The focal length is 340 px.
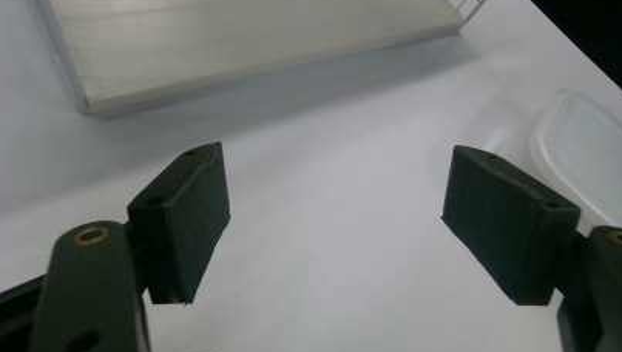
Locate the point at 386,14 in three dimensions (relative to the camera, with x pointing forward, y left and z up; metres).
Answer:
(0.335, -0.076, 0.163)

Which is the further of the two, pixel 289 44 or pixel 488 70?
pixel 488 70

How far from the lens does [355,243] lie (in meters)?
0.22

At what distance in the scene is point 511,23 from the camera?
1.506 ft

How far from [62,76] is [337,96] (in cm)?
19.0

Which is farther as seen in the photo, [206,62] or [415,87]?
[415,87]

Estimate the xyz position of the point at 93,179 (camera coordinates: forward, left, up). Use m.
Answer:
(0.187, 0.121, -0.002)

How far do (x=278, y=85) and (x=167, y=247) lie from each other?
0.21m

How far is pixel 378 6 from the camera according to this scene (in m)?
0.34

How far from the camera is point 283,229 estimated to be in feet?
0.69

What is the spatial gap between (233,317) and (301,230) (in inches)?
2.53

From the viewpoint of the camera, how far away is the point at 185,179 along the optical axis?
0.08 meters

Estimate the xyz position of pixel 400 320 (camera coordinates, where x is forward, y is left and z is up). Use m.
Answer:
(0.208, -0.056, -0.090)

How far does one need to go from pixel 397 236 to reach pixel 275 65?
15.7cm

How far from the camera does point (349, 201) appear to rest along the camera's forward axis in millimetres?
236

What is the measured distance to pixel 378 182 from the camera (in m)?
0.25

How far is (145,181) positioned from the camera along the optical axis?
19.6 cm

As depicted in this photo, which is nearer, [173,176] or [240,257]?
[173,176]

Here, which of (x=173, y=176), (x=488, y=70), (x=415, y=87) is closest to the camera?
(x=173, y=176)

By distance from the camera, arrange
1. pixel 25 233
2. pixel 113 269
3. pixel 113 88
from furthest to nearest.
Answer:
pixel 113 88, pixel 25 233, pixel 113 269

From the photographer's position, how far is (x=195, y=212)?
8.5 cm

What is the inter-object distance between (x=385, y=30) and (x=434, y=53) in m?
0.07

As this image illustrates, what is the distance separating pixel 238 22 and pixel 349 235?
183mm
